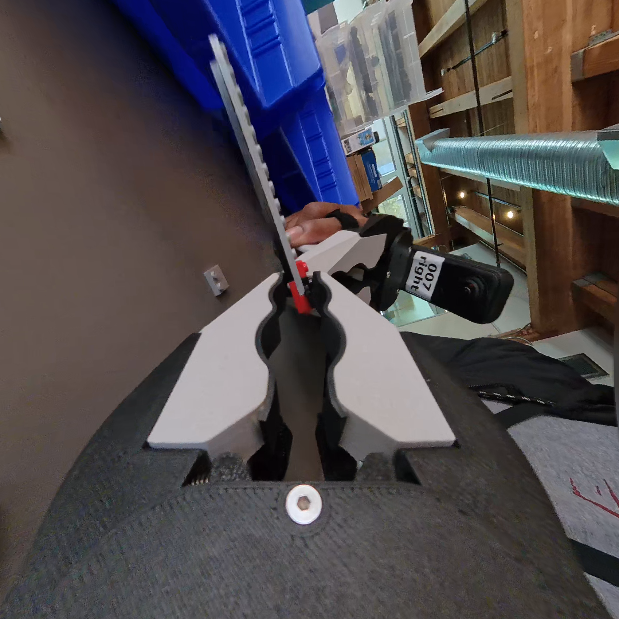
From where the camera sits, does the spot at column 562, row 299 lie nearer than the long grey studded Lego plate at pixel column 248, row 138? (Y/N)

N

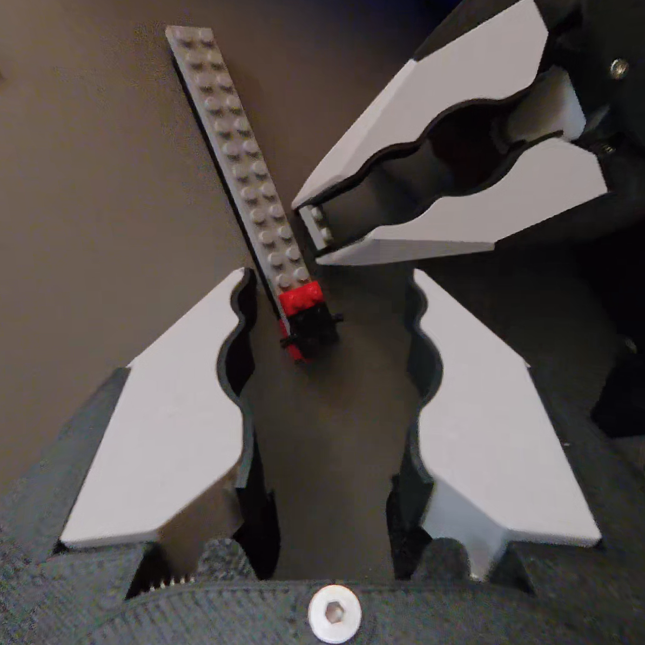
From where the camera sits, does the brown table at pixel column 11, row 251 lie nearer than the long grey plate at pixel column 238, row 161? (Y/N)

Y

